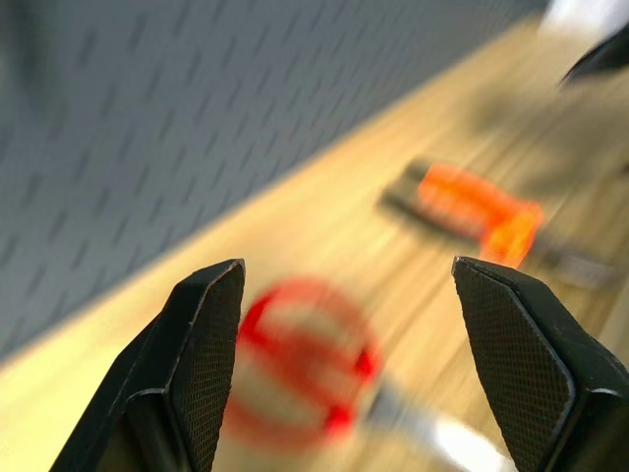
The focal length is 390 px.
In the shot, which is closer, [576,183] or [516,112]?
[576,183]

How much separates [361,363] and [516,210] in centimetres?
15.6

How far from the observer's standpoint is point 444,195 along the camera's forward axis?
30.3cm

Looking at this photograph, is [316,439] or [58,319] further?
[58,319]

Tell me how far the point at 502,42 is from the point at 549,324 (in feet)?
1.774

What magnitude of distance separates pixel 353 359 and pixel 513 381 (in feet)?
0.505

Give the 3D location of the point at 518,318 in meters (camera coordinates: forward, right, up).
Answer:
(0.073, 0.039, -0.016)

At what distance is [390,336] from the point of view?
23.1 centimetres

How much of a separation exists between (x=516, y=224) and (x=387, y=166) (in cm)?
11.7

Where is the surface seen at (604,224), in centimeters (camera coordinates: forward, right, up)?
(28.2, 21.5, 0.9)

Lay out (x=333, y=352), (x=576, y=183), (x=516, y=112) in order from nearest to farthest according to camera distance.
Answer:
(x=333, y=352)
(x=576, y=183)
(x=516, y=112)

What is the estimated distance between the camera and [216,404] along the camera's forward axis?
79 millimetres

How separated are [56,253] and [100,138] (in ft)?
0.248

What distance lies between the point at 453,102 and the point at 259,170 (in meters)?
0.223

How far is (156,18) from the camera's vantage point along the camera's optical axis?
0.197m

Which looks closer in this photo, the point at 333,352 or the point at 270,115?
the point at 333,352

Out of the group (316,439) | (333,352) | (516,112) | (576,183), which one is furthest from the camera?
(516,112)

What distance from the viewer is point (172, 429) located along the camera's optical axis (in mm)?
62

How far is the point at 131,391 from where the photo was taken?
0.197 feet

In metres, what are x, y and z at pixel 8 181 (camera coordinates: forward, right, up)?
(0.188, -0.150, 0.027)

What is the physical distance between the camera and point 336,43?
1.003ft

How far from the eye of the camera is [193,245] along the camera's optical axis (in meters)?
0.284

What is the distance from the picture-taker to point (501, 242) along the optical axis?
259 mm
